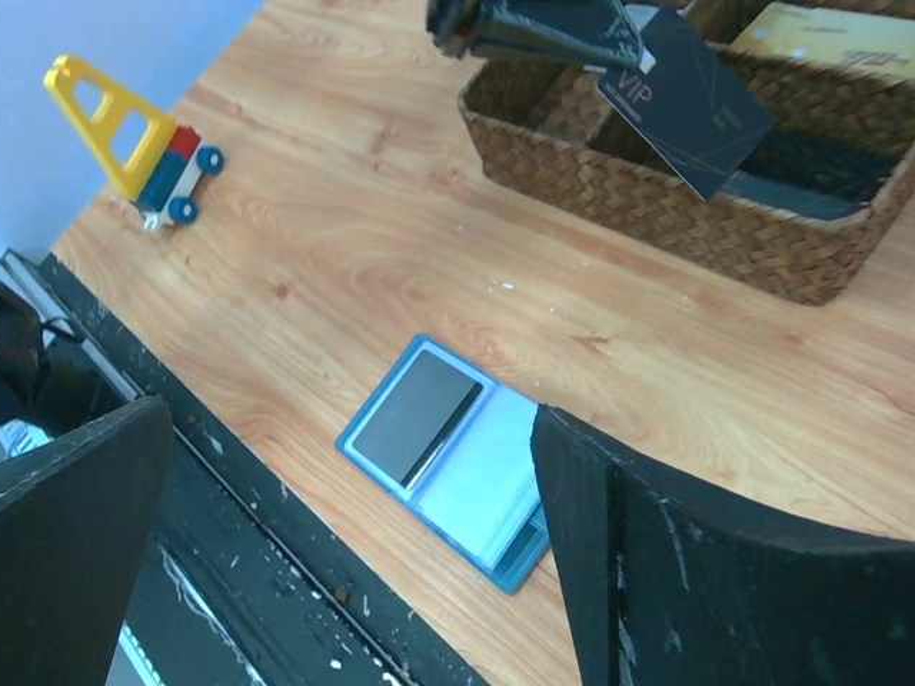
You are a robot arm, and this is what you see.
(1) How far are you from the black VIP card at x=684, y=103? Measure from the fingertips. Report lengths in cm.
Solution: approx 25.7 centimetres
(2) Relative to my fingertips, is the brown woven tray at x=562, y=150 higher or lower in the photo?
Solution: The brown woven tray at x=562, y=150 is higher in the photo.
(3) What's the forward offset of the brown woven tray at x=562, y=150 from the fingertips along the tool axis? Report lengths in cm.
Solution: About 25.8 centimetres, forward only.
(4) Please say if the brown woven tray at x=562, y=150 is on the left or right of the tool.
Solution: That's right.
